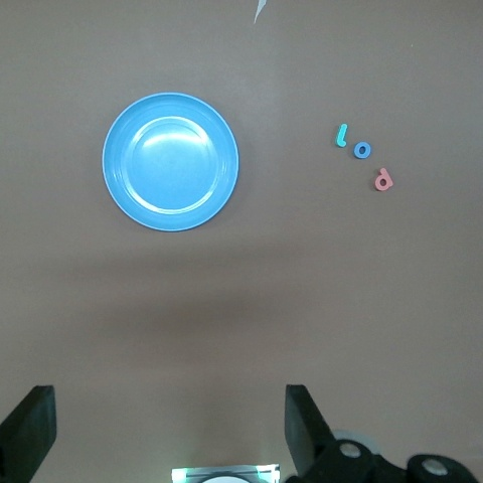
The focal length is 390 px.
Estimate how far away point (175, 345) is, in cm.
65.0
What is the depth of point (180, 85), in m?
0.570
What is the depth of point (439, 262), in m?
0.633
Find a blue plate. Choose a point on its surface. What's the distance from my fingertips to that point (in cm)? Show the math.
Where the fingertips would meet: at (171, 393), depth ≈ 16.4 cm
Blue plate: at (169, 158), depth ≈ 58.4 cm
Forward = object depth - fingertip depth = 58.4 - 16.4 = 42.0 cm
Right of the fingertips ≈ -3.0 cm
Down from the fingertips ≈ -19.3 cm
Straight-line distance = √(forward² + right² + down²) = √(42.0² + (-3.0)² + (-19.3)²) = 46.3 cm
